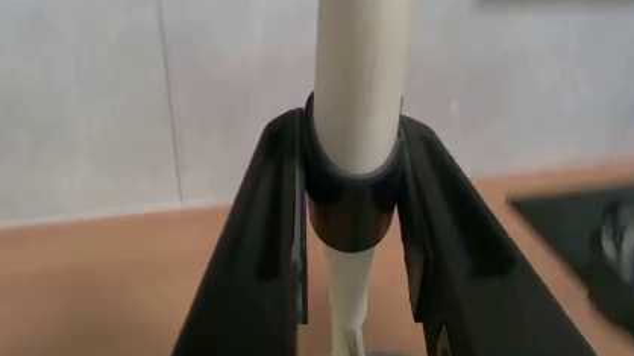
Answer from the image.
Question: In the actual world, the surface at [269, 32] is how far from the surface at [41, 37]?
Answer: 26.8 cm

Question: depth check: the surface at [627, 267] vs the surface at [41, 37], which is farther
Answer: the surface at [627, 267]

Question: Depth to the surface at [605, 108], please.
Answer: 85.2 cm

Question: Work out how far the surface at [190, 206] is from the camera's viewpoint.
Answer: 74.3 cm

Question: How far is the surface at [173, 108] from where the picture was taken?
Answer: 65.4 cm

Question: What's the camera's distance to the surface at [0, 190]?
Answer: 66.7 cm

